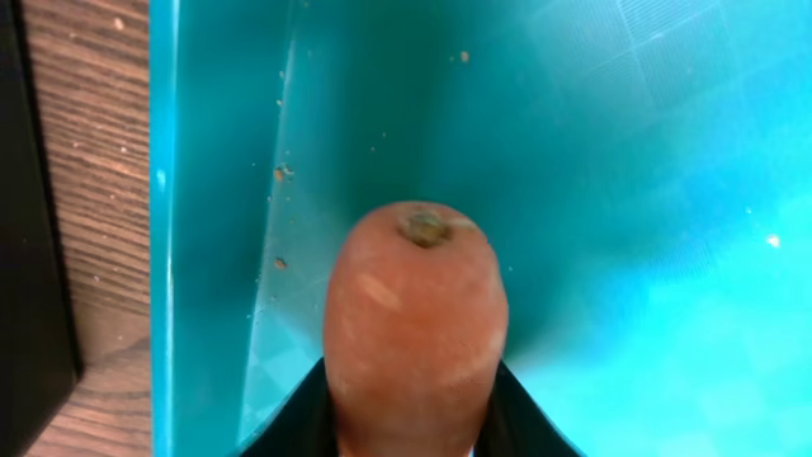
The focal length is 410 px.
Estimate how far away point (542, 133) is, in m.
0.074
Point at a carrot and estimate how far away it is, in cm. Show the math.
Position in the image: (415, 312)
Opposite edges: (324, 329), (505, 329)
Apparent size = 505 - 324 = 181 px
Actual size ≈ 3.3 cm
Depth = focal length · actual size / apparent size = 410 · 3.3 / 181 = 7.5 cm
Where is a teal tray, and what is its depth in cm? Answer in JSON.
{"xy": [599, 119], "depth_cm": 7.2}
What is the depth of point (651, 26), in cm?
6.7
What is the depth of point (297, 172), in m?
0.083
